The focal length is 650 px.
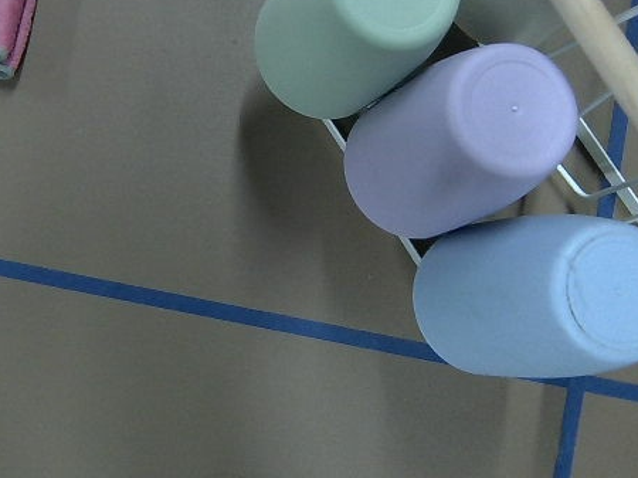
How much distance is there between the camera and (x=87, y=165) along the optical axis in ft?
1.28

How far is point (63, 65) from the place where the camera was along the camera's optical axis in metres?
0.39

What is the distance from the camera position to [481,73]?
0.24 m

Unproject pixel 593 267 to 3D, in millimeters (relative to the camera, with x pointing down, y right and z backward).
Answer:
(10, 98, -242)

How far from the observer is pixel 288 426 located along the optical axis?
0.39 meters

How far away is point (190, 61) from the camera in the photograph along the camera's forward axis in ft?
1.31

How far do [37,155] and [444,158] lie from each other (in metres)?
0.26

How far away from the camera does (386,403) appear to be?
1.314ft

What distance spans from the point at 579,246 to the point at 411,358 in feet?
0.59

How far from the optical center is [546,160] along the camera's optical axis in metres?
0.25

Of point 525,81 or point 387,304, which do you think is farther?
point 387,304

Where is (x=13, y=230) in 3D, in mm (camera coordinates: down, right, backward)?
(-5, -184, -382)

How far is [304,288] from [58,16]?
227 millimetres

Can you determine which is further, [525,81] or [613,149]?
[613,149]

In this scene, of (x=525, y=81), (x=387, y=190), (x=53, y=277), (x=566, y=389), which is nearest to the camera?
(x=525, y=81)

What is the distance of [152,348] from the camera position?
0.39 metres

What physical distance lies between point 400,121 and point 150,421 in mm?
239

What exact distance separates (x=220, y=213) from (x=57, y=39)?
0.486 feet

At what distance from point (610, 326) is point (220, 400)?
23.1 centimetres

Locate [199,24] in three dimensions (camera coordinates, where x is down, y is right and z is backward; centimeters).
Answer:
(-13.3, -7.4, -40.0)

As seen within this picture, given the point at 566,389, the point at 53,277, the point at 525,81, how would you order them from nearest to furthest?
the point at 525,81 < the point at 53,277 < the point at 566,389

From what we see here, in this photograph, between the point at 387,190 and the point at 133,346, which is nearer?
the point at 387,190

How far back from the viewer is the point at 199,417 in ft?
1.28
